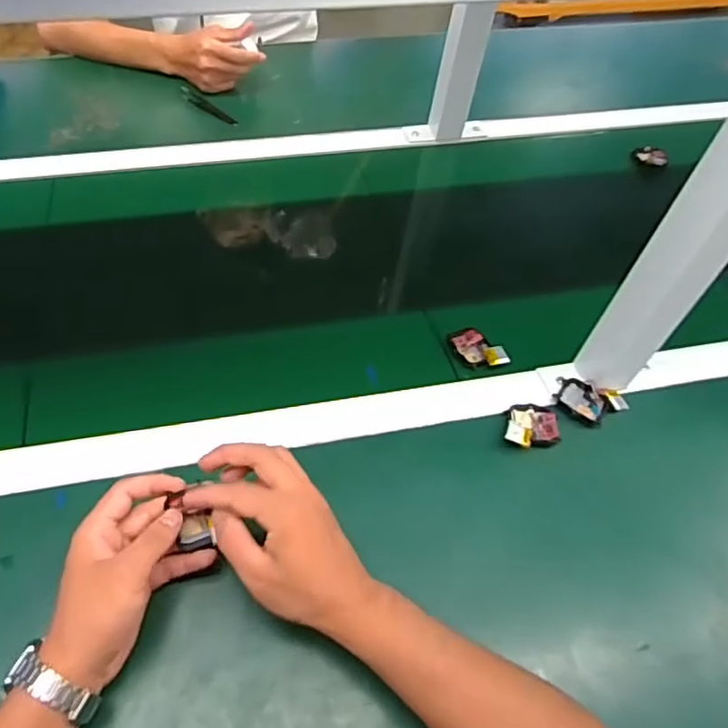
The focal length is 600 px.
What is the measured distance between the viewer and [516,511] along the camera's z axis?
512 mm

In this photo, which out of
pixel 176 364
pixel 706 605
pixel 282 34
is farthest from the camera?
pixel 282 34

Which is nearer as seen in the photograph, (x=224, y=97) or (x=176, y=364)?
(x=176, y=364)

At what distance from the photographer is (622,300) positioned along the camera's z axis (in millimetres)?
541

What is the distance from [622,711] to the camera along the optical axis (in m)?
0.461

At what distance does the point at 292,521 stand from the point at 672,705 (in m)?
0.305

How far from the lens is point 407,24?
1.095 m

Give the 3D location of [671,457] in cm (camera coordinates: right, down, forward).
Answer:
(26.4, 7.9, 56.5)

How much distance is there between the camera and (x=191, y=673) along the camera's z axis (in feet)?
1.401

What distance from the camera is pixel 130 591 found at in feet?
1.254

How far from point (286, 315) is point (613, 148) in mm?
775

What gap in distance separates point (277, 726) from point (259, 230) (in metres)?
1.011

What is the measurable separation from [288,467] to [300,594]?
3.26 inches

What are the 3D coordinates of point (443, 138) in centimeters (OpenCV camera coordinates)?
(10.8, -31.8, 83.5)

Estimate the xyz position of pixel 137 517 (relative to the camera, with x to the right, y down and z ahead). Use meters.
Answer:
(-0.167, 0.111, 0.435)

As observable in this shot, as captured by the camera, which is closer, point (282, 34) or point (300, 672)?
point (300, 672)

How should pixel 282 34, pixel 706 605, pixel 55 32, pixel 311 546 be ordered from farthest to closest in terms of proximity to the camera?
pixel 282 34 → pixel 55 32 → pixel 706 605 → pixel 311 546

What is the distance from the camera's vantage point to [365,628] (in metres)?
0.404

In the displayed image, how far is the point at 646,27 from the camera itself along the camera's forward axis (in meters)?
0.875

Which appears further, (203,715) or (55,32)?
(55,32)

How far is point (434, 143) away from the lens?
2.774 ft

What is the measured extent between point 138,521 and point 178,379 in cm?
21.2

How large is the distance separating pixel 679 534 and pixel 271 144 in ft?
2.202
